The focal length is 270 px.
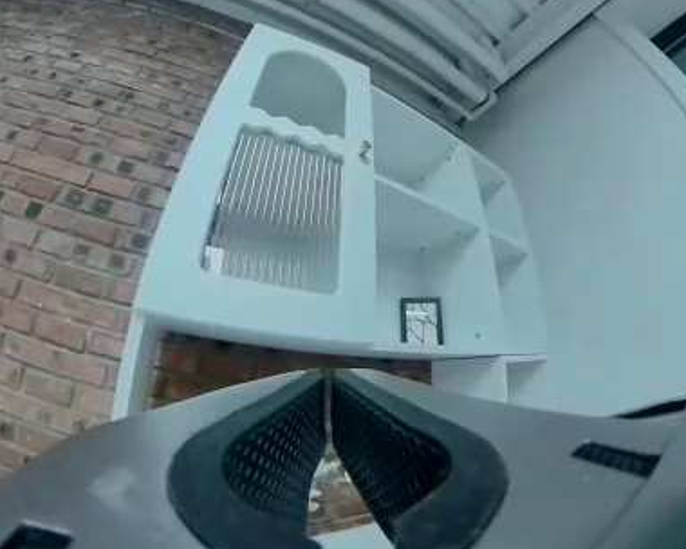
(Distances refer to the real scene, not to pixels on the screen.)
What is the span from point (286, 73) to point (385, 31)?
0.79 m

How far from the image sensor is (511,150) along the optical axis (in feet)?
4.22

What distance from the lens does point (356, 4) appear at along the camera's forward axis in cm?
79.6

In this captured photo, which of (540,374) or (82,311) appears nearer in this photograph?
(82,311)

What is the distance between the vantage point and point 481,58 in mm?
981

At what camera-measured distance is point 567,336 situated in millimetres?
985

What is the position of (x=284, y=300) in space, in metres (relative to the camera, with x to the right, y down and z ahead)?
(-0.069, 0.032, 0.318)

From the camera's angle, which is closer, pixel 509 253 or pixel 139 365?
pixel 139 365

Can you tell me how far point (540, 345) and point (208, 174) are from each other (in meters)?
0.95

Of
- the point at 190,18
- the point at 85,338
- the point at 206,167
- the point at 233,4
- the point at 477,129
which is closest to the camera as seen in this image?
the point at 206,167

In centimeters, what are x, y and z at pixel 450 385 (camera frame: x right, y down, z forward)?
(28.2, 29.5, 68.8)

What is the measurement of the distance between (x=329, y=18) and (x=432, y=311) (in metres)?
1.25

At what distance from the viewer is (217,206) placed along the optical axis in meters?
0.31

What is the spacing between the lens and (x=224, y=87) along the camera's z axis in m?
0.36

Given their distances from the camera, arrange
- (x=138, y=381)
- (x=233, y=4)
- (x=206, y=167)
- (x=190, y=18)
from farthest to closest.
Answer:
1. (x=233, y=4)
2. (x=190, y=18)
3. (x=206, y=167)
4. (x=138, y=381)

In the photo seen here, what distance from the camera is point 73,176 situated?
43.7 cm

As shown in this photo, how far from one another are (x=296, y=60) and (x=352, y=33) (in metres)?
0.80

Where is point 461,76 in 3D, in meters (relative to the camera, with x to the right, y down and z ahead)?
(0.612, -0.961, 1.096)

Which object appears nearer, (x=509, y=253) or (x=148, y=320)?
(x=148, y=320)

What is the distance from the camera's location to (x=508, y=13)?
3.335 ft

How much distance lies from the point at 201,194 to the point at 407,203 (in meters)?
0.43

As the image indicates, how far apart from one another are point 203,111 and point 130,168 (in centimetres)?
29.5

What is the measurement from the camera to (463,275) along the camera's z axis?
2.328 ft
